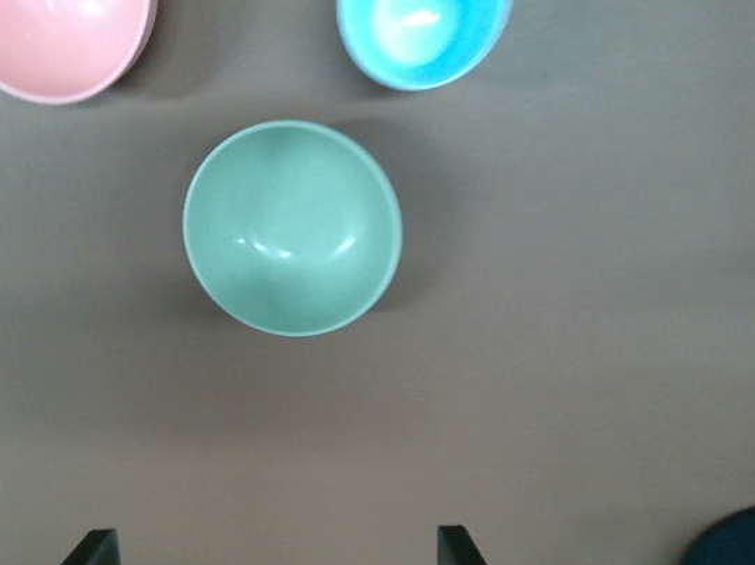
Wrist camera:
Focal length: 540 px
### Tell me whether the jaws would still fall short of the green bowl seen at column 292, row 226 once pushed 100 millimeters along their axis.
yes

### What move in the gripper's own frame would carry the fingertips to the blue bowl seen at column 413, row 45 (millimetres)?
right: 71 millimeters / up: 214 millimeters / forward: 181 millimeters

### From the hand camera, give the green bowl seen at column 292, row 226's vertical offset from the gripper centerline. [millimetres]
up: 110 millimeters

